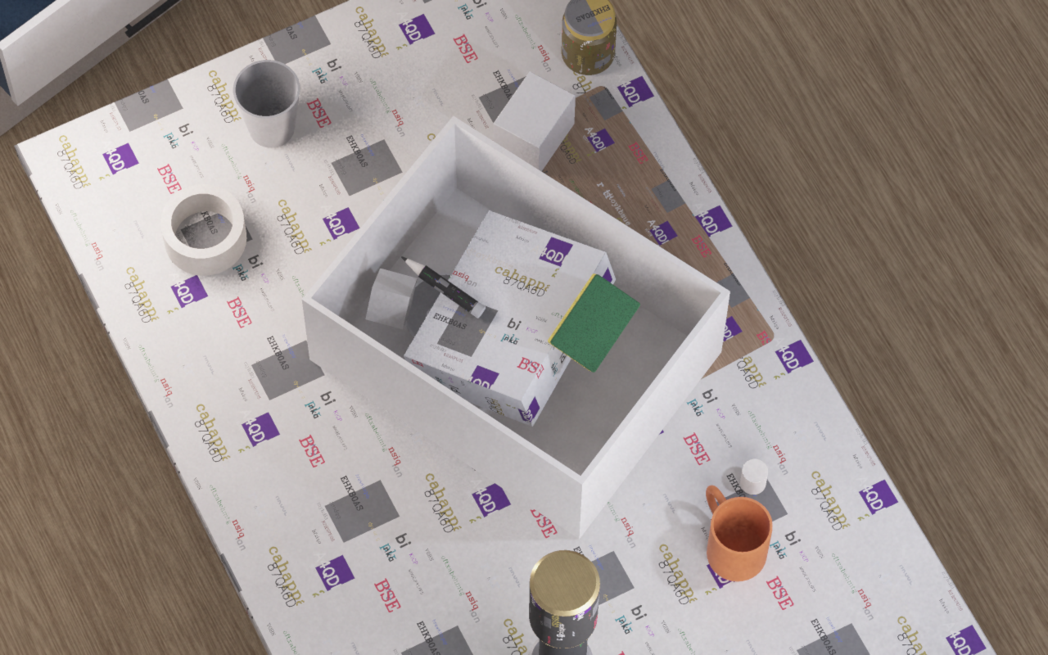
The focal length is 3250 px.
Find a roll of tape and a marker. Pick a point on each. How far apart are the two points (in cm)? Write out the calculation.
Roll of tape: pixel (196, 204), depth ≈ 400.7 cm
Marker: pixel (446, 288), depth ≈ 382.9 cm
Difference in the image plane ≈ 33.0 cm
Depth difference = 400.7 - 382.9 = 17.8 cm
Straight-line distance = sqrt(difference in the image plane^2 + depth difference^2) = sqrt(33.0^2 + 17.8^2) = 37.5 cm
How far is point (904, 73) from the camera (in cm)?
489.3
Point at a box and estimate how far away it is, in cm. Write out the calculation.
Pixel: (512, 319)
Opposite edges: (464, 398), (556, 234)
Size in pixels = sqrt((556 - 464)^2 + (398 - 234)^2) = 188 px
Actual size ≈ 22.6 cm
Depth = focal length * actual size / size in pixels = 3250 * 22.6 / 188 = 390.7 cm
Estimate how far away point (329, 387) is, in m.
3.93
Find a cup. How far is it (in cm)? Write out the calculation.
Pixel: (268, 101)
Opposite edges: (266, 60), (266, 146)
Size in pixels = 146 - 60 = 86 px
Actual size ≈ 11.0 cm
Depth = focal length * actual size / size in pixels = 3250 * 11.0 / 86 = 415.7 cm
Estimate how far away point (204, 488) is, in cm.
387.1
